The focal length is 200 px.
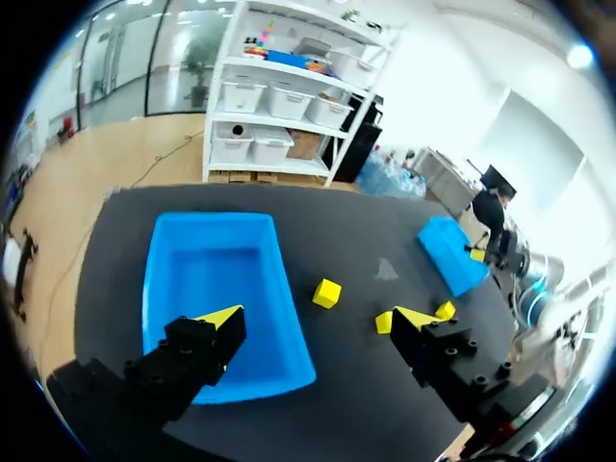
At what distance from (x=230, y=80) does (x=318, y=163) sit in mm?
1097

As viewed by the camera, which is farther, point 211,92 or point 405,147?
point 405,147

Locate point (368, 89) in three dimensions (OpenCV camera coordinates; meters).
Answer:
(0.398, -1.139, 1.253)

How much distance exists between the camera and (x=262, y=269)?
30.0cm

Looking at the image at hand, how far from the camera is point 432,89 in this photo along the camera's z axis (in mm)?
1780

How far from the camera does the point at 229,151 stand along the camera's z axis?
4.233 ft

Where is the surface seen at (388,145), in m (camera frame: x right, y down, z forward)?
(0.926, -1.168, 2.348)

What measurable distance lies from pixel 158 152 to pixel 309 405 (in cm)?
215.9

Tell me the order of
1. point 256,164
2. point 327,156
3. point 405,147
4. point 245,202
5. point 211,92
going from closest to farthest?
point 245,202
point 211,92
point 256,164
point 327,156
point 405,147

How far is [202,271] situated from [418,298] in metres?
0.414

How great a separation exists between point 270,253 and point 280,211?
0.516 ft

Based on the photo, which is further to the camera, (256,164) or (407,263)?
(256,164)

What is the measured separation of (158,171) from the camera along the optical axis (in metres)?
1.243

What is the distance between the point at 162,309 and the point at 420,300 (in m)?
0.461

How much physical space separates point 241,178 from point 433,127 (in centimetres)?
263.8

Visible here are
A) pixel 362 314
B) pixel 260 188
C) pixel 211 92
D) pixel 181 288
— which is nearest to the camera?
pixel 181 288

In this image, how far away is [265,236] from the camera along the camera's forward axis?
0.292 meters

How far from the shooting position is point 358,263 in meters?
0.390

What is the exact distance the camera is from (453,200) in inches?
101.27

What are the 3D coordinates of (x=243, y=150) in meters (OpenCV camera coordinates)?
(-0.545, -0.622, 1.326)

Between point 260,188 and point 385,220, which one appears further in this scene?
point 385,220

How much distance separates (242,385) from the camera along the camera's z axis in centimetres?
18.6

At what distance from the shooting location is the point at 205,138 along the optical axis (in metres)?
1.144
